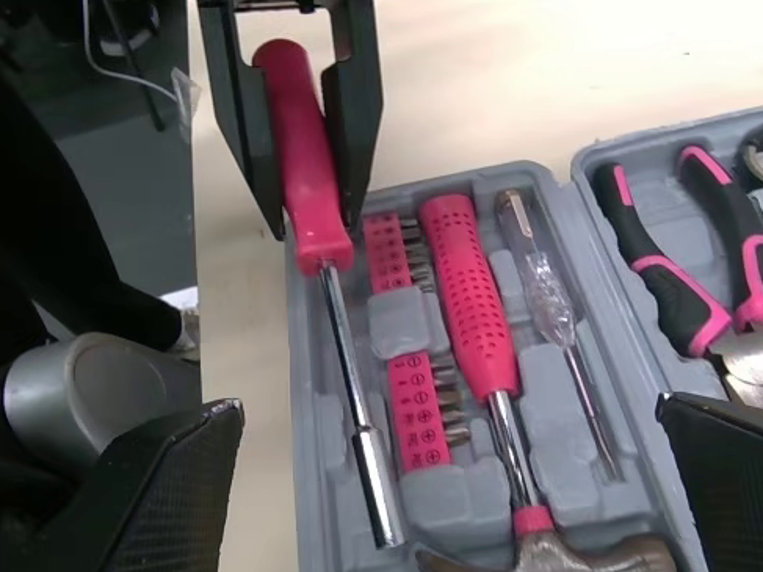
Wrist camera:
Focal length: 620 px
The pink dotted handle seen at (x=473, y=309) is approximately 21 mm in width.
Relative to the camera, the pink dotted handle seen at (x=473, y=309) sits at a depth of 230 mm.
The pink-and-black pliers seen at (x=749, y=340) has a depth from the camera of 209 mm.
